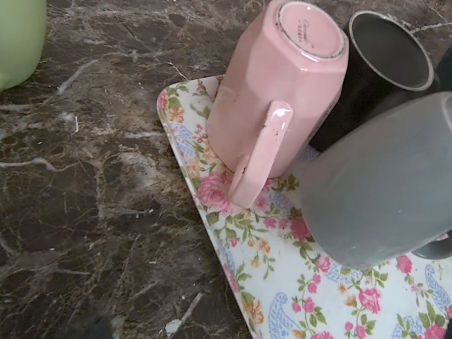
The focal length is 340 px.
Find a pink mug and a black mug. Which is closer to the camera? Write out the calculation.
Pink mug: at (278, 92), depth ≈ 20.4 cm
Black mug: at (390, 77), depth ≈ 24.9 cm
Comparison: 20.4 < 24.9
Answer: pink mug
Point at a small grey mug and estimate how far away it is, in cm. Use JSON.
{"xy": [410, 174], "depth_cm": 17.3}
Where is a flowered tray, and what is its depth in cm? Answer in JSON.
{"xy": [349, 329], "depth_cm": 24.2}
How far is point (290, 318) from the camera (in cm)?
23.0
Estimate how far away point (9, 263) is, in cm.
18.9
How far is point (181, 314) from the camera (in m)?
0.209
